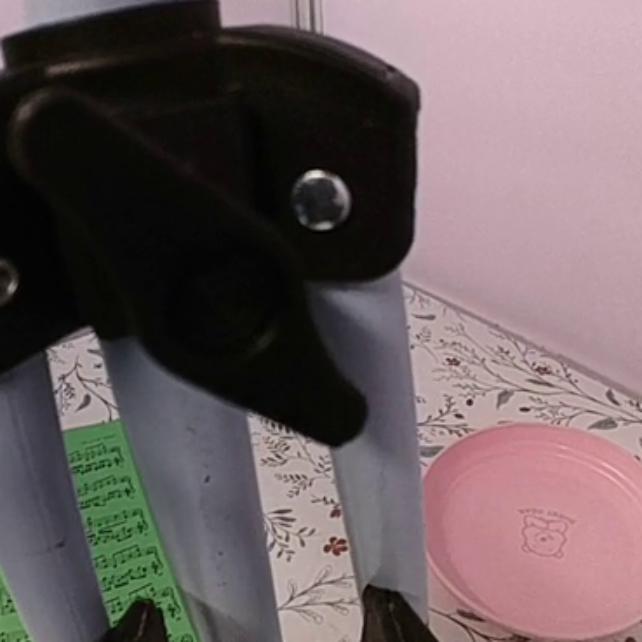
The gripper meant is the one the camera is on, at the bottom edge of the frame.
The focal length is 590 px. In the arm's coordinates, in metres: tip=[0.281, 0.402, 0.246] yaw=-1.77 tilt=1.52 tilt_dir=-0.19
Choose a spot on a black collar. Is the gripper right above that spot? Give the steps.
Black collar: pixel (134, 235)
Where the gripper would land: (266, 622)
Gap right in the picture ≈ -0.010 m
Gap up in the picture ≈ -0.002 m
Picture right, in the arm's axes = (cos(yaw), sin(yaw)) = (cos(-1.77), sin(-1.77)) = (-0.198, -0.980)
Picture up, in the arm's axes = (-sin(yaw), cos(yaw)) = (0.980, -0.198)
Move = gap right * picture right + gap up * picture up = -0.010 * (-0.198, -0.980) + (-0.002) * (0.980, -0.198) = (0.000, 0.010) m
Target = tip + move = (0.281, 0.402) + (0.000, 0.010) = (0.281, 0.412) m
Distance to move = sqrt(0.000^2 + 0.010^2) = 0.010 m
Lined up (within 0.02 m)? 0.010 < 0.02, so yes
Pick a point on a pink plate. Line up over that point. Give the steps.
Pink plate: pixel (552, 531)
Where the gripper would land: (266, 622)
Gap right in the picture ≈ 0.192 m
Gap up in the picture ≈ 0.196 m
Picture right, in the arm's axes = (cos(yaw), sin(yaw)) = (cos(-1.77), sin(-1.77)) = (-0.198, -0.980)
Picture up, in the arm's axes = (-sin(yaw), cos(yaw)) = (0.980, -0.198)
Move = gap right * picture right + gap up * picture up = 0.192 * (-0.198, -0.980) + 0.196 * (0.980, -0.198) = (0.154, -0.227) m
Target = tip + move = (0.281, 0.402) + (0.154, -0.227) = (0.435, 0.175) m
Distance to move = sqrt(0.154^2 + (-0.227)^2) = 0.274 m
Already lined up (within 0.02 m)? 0.274 >= 0.02, so no
